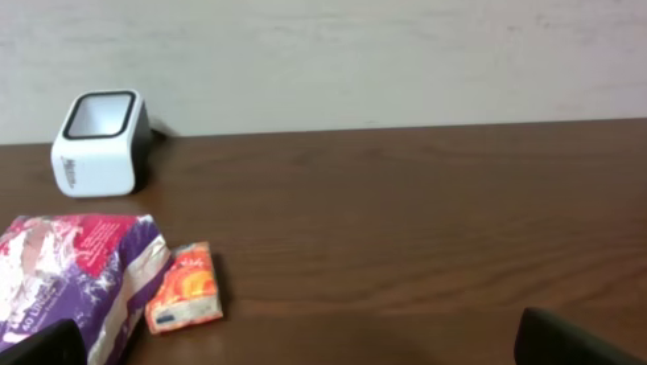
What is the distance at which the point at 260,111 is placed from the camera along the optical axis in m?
0.595

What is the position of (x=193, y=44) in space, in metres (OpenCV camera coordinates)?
(-0.167, -0.177, 0.545)

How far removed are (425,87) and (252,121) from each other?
24.1 centimetres

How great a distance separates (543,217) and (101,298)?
1.275 ft

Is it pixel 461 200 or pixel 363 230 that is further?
pixel 461 200

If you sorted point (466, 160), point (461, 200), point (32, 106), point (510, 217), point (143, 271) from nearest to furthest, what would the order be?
point (143, 271)
point (510, 217)
point (461, 200)
point (466, 160)
point (32, 106)

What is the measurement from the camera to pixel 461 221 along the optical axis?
418 mm

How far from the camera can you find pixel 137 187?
0.482m

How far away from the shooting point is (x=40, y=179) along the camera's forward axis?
504 mm

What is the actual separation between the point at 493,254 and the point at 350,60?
1.031 feet

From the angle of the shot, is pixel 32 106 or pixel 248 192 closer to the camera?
pixel 248 192

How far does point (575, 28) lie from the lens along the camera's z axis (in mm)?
569

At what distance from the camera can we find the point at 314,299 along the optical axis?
32.8 centimetres

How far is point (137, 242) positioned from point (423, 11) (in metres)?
0.440

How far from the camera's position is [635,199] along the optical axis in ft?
1.480

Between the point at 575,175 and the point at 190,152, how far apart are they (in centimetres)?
46.0

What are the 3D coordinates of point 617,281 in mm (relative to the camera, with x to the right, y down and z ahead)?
(229, 77, 346)

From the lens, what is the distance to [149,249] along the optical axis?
0.293 metres

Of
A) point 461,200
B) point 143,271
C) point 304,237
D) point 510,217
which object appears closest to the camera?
point 143,271

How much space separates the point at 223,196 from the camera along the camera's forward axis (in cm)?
46.2

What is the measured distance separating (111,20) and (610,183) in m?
0.609

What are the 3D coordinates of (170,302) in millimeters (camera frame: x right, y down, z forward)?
(-105, 82, 285)

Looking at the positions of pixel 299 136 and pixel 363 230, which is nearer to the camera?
pixel 363 230
